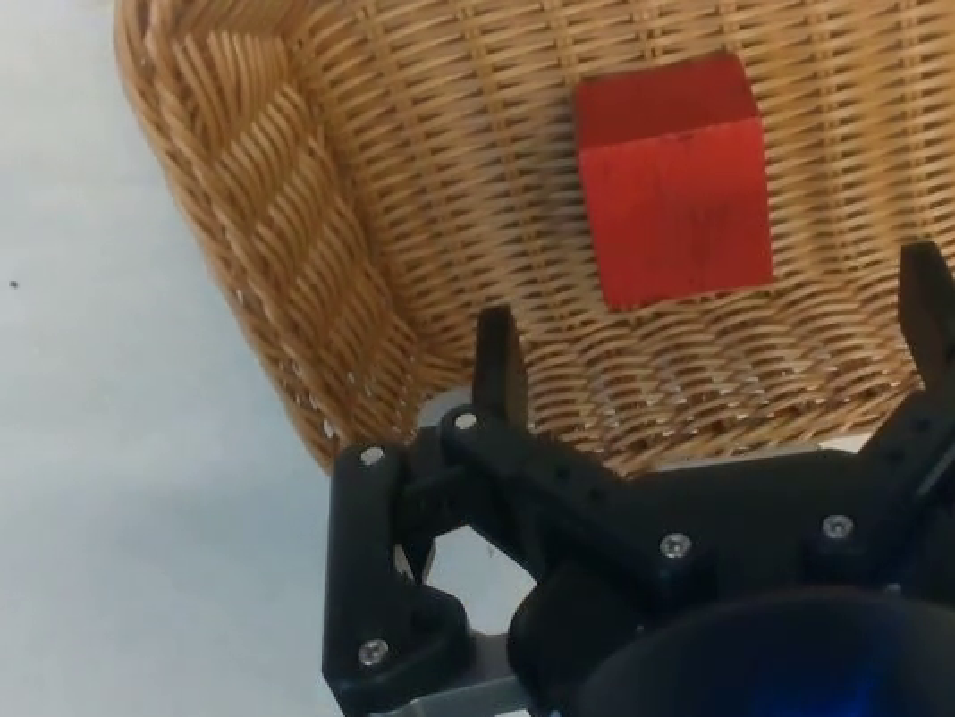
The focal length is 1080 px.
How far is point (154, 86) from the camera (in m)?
0.279
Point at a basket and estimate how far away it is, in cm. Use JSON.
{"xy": [367, 156], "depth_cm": 34.2}
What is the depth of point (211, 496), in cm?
44.3
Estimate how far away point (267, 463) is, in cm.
43.3
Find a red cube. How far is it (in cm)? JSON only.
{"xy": [669, 134], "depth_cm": 28.5}
